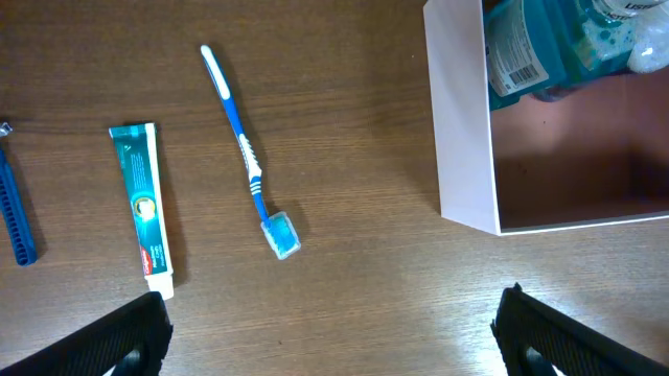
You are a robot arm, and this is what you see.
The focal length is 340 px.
Seen in the photo, is the toothbrush seen at <277, 228> positioned left or right of the toothpaste tube seen at <133, 137>?
(A) left
(B) right
(B)
For the toothbrush seen at <277, 228> to reach the toothpaste tube seen at <133, 137>, which vertical direction in the image does it need to move?
(A) down
(B) up
(B)
